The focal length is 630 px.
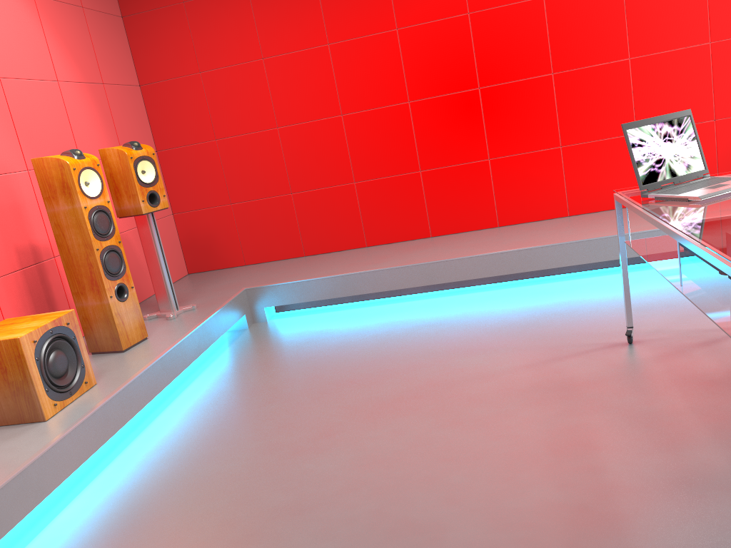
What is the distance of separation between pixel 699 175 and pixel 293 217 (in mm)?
3057

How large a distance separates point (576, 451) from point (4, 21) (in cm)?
362

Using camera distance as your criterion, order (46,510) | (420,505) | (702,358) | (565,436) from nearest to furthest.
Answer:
(420,505) → (565,436) → (46,510) → (702,358)

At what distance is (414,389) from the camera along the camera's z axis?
9.11 ft

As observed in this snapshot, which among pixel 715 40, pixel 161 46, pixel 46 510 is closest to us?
pixel 46 510

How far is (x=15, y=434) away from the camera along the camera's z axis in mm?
2455

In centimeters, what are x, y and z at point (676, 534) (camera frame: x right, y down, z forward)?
(80, 67, 162)

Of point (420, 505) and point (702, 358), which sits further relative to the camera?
point (702, 358)

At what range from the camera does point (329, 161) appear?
4734 millimetres

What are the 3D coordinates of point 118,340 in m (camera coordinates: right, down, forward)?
(-1.28, 0.34, 3.26)

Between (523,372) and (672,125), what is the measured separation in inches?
45.5

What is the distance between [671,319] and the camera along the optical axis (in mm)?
3003

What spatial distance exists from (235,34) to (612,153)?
282 cm

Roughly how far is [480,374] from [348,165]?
238cm

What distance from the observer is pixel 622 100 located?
430cm

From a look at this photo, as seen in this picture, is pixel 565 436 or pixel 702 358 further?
pixel 702 358

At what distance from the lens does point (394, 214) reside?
476cm

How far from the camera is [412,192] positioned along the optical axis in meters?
4.69

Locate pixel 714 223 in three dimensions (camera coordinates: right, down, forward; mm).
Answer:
(1009, -145, 1829)

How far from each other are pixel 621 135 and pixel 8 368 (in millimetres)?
3912

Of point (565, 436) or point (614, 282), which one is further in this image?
point (614, 282)

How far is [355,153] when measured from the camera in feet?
15.4

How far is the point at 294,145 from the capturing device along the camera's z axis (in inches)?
187
